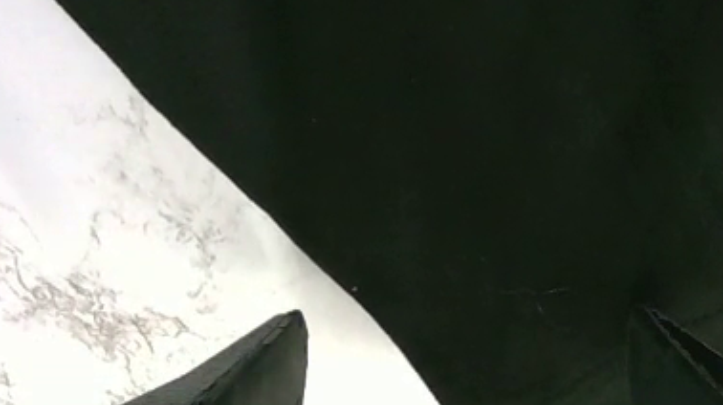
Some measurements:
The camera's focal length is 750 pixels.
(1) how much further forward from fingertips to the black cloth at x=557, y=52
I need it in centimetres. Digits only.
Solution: 2.1
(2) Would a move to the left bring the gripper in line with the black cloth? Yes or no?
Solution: no
